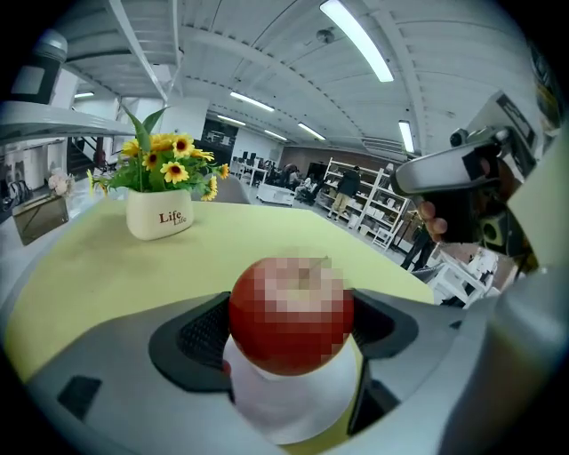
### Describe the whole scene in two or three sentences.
A gripper holds a red, partly pixelated apple above a white dish on a yellow-green table. A white pot of yellow flowers stands further back on the table. Behind it is a large indoor workspace with ceiling lights, shelves and a few people.

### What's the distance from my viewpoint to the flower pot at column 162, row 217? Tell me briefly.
That's 6.3in.

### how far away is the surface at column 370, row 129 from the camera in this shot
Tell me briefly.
Roughly 112.5in from the viewpoint.

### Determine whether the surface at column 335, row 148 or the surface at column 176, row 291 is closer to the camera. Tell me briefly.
The surface at column 176, row 291.

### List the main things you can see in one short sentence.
There is a red apple, a white dish, a pot of yellow flowers, a table, a gripper and some shelves.

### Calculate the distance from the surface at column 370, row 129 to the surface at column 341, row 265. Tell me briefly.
It's about 172.0in.

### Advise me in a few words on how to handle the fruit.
Grip it gently to avoid bruising.

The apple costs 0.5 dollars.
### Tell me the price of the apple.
0.5 dollars

